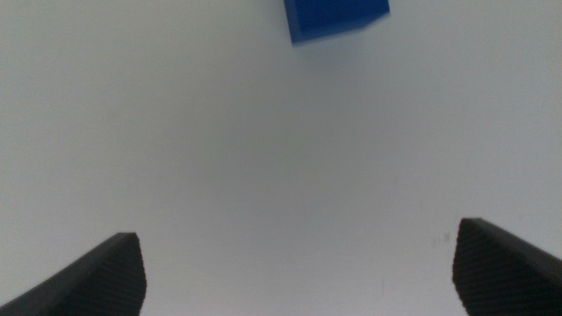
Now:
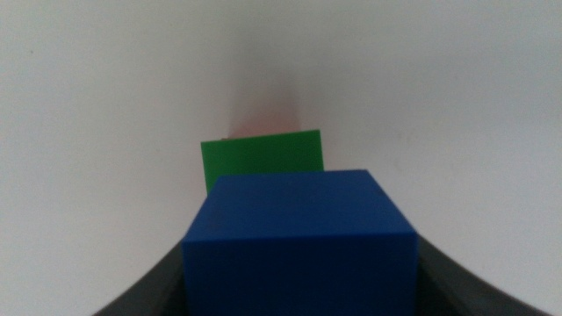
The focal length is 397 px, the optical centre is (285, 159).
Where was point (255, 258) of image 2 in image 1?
moved
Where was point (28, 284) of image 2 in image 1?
[437, 162]
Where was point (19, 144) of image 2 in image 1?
[435, 27]
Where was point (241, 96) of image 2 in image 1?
out of view
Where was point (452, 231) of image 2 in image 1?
out of view
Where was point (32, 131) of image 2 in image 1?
[448, 13]
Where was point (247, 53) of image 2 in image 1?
out of view
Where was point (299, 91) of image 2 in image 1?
out of view
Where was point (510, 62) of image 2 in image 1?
out of view
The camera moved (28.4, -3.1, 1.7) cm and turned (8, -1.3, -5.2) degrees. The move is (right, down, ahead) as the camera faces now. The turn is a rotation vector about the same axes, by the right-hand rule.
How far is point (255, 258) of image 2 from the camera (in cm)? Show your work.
Match in image 1: it moved, so can't triangulate
Depth ≈ 9.6 cm
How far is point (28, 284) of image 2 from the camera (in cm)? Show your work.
Match in image 1: (437, 162)
Lens distortion: small
Corrected for the turn = (437, 162) rotated by (-8, 1.3, 5.2) degrees = (446, 233)
Parallax in x = 446 - 28 = 418 px
Pixels from centre = 446 - 285 = 161 px
Depth = (focal length · move right - pixels from centre · move ahead) / parallax = (397 · 28.4 - 161 · 1.7) / 418 = (11274.8 - 273.7) / 418 = 11001.1 / 418 = 26.3 cm
